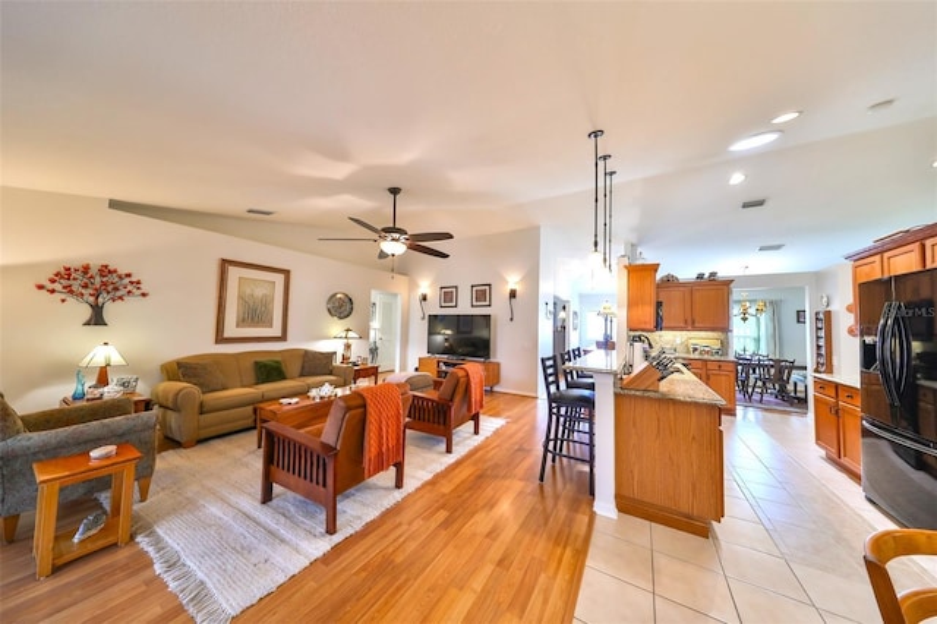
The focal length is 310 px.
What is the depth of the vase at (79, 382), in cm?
303.7
